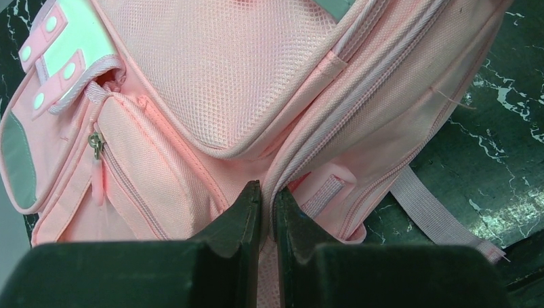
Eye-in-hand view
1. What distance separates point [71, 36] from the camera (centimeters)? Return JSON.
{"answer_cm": 19.7}
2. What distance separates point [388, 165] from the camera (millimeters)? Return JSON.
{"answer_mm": 179}
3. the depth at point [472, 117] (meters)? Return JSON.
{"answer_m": 0.260}
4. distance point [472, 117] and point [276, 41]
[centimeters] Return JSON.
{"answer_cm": 22.1}
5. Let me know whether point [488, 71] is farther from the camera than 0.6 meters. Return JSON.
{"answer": false}
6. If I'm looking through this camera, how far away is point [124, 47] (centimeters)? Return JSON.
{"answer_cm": 17.6}
